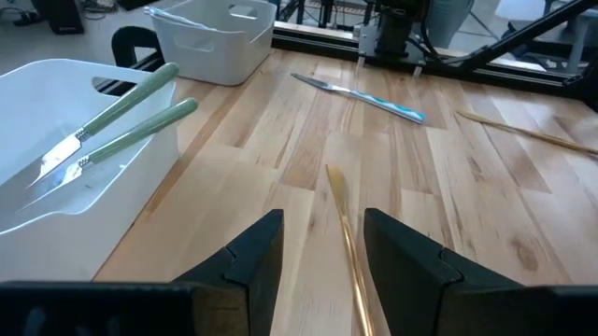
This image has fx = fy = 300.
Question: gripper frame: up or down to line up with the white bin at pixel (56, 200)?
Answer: It's down in the gripper's frame.

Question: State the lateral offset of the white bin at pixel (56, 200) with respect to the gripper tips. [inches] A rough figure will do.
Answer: 9 in to the left, more or less.

